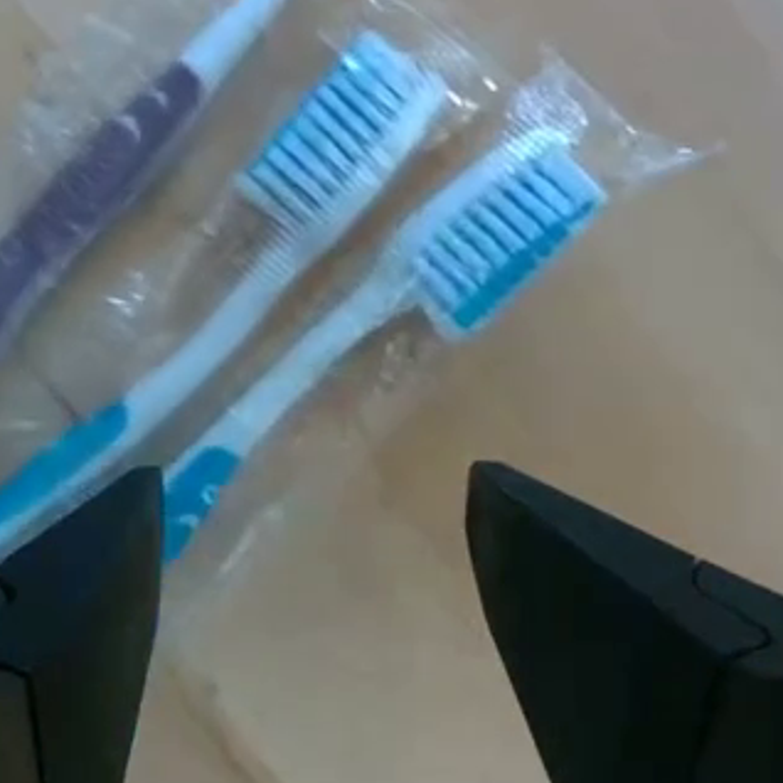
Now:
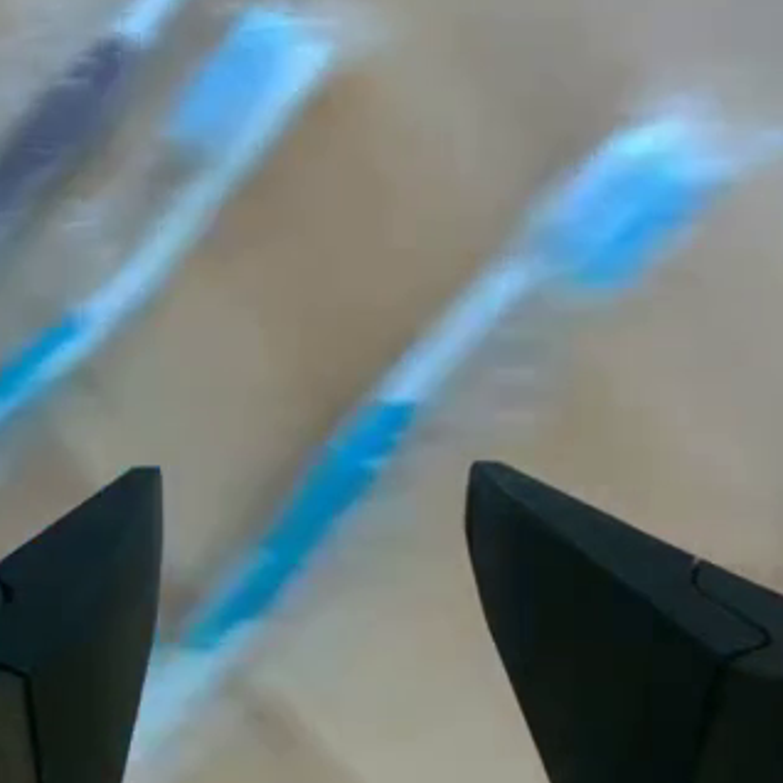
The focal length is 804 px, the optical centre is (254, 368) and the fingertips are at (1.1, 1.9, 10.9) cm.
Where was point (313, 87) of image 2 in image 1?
[425, 136]
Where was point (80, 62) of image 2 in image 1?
[139, 96]
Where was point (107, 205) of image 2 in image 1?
[162, 274]
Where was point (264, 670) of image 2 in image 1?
out of view
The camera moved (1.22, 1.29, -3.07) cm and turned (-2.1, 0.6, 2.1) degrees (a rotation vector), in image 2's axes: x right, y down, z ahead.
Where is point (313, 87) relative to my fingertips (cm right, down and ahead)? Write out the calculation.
Match in image 1: (425, 136)
Lens distortion: small
Without the rotation = (425, 136) rotated by (2.1, -0.6, -2.1) degrees = (409, 98)
Disparity in x = 409 - 313 = 96 px
Pixels from centre = 409 - 254 = 155 px
Depth = (focal length · move right - pixels from centre · move ahead) / disparity = (804 · 1.22 - 155 · (-3.07)) / 96 = (980.88 - (-475.85)) / 96 = 1456.73 / 96 = 15.2 cm
Right of the camera = (x - centre x) · depth / focal length = (313 - 254) · 15.2 / 804 = 1.1 cm
Down from the camera = (y - centre y) · depth / focal length = (87 - 368) · 15.2 / 804 = -5.3 cm
From the fingertips = (right, down, depth) - fingertips = (1.1, -5.3, 15.2) - (1.1, 1.9, 10.9) = (0.0, -7.2, 4.3) cm
Is that point where the fingertips would close? no
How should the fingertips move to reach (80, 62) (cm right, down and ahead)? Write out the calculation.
Match in image 1: (139, 96)
Lens distortion: small
Without the rotation = (139, 96) rotated by (2.1, -0.6, -2.1) degrees = (118, 67)
Disparity in x = 118 - 80 = 38 px
Pixels from centre = 118 - 254 = -136 px
Depth = (focal length · move right - pixels from centre · move ahead) / disparity = (804 · 1.22 - (-136) · (-3.07)) / 38 = (980.88 - 417.52) / 38 = 563.36 / 38 = 14.8 cm
Right of the camera = (x - centre x) · depth / focal length = (80 - 254) · 14.8 / 804 = -3.2 cm
Down from the camera = (y - centre y) · depth / focal length = (62 - 368) · 14.8 / 804 = -5.6 cm
From the fingertips = (right, down, depth) - fingertips = (-3.2, -5.6, 14.8) - (1.1, 1.9, 10.9) = (-4.3, -7.5, 3.9) cm
Is that point where the fingertips would close? no
